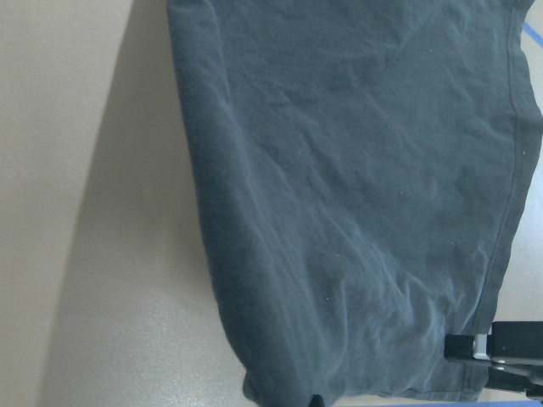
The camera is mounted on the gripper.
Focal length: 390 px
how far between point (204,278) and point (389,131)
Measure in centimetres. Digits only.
17.6
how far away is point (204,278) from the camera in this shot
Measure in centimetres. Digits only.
22.7
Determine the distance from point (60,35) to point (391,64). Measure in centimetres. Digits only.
22.4
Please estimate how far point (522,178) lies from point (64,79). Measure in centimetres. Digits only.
38.2
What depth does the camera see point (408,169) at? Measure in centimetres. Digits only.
30.6
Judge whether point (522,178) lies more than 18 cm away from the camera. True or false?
True
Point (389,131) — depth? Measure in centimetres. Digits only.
29.8
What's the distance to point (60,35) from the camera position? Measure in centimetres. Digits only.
18.7
